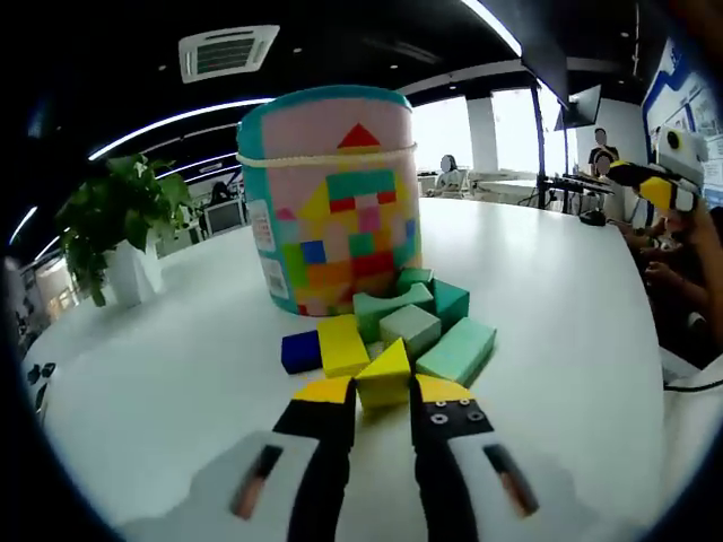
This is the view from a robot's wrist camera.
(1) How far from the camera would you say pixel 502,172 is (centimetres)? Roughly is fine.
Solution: Around 394cm
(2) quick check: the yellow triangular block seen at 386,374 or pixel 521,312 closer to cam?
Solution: The yellow triangular block seen at 386,374
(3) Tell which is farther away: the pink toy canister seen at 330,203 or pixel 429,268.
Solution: Pixel 429,268
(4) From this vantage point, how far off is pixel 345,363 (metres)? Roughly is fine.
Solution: Around 0.14m
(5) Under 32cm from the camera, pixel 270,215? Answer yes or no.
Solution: Yes
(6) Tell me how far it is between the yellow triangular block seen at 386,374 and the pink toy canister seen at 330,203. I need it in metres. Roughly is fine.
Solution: Around 0.13m
